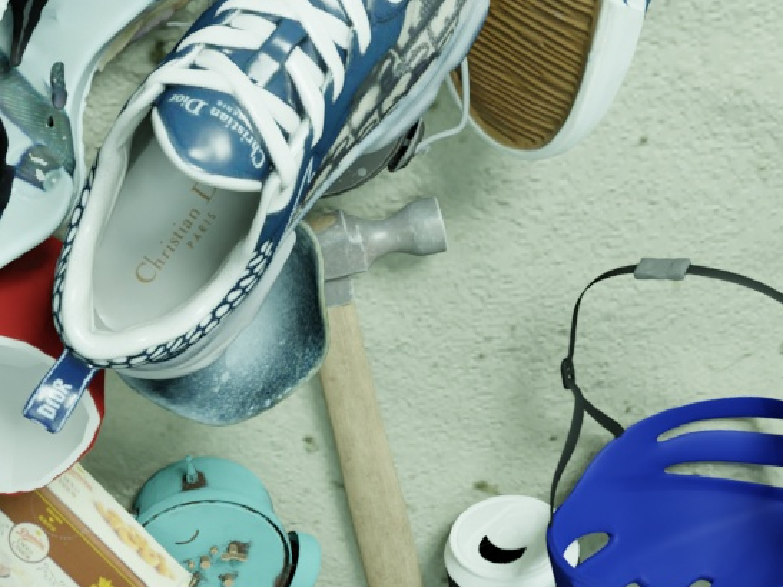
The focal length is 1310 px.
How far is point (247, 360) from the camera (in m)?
0.56
